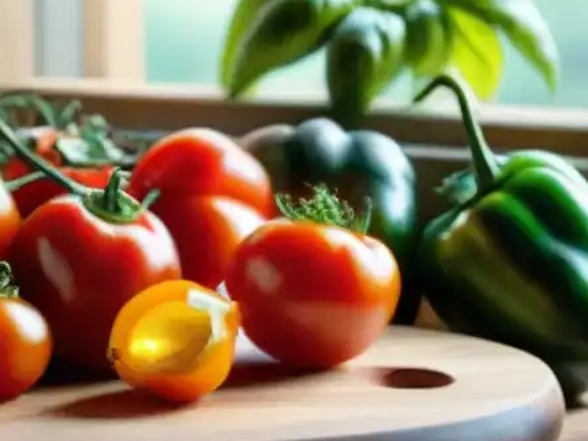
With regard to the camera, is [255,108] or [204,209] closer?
[204,209]

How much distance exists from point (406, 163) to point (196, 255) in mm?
229

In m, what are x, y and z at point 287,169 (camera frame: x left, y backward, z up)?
(0.00, -1.27, 0.03)

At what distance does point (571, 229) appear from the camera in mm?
1045

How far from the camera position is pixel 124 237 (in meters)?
0.98

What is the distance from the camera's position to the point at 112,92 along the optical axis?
1.75m

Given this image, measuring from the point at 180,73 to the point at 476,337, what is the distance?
3.27 ft

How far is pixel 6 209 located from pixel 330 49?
48cm

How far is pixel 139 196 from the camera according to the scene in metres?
1.14

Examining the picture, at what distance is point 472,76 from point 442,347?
46cm

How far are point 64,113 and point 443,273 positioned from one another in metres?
0.46

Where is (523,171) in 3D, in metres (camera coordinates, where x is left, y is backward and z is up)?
(-0.13, -1.08, 0.03)

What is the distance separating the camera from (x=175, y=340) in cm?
88

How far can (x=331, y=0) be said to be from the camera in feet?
4.69

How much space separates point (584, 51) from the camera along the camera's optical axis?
5.29 feet

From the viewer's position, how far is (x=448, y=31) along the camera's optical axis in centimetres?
142

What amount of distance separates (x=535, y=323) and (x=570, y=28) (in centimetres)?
62

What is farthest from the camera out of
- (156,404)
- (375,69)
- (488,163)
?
(375,69)

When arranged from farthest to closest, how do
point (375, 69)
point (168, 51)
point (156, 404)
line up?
1. point (168, 51)
2. point (375, 69)
3. point (156, 404)

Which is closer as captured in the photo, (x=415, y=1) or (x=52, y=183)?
(x=52, y=183)

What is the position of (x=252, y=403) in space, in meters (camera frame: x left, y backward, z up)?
(0.02, -0.90, -0.09)

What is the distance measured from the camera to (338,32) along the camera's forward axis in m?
1.42

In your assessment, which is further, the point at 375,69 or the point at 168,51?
the point at 168,51
